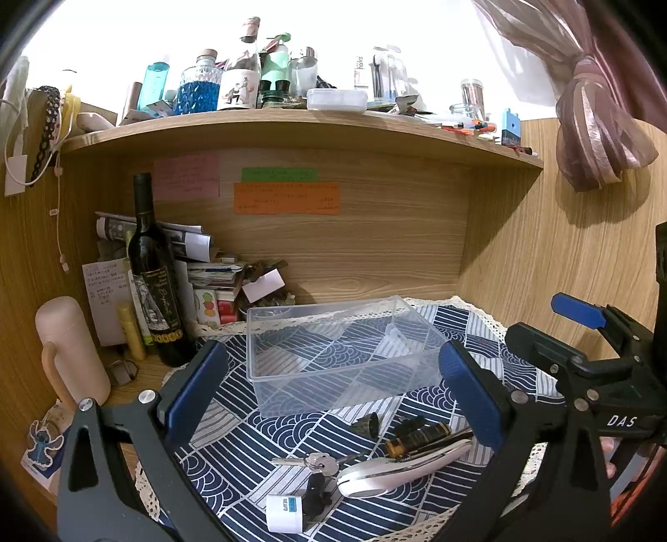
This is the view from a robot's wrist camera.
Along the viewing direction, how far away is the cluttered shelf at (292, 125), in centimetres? The depth is 25.9 cm.
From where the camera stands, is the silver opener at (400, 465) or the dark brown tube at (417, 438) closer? That's the silver opener.
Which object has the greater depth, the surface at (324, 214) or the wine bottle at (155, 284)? The surface at (324, 214) is further away.
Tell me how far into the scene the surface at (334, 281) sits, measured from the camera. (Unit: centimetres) Estimated at 54.3 cm.
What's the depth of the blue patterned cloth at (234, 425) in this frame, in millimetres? Looks like 243 mm.
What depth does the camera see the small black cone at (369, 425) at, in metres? About 0.237 m.
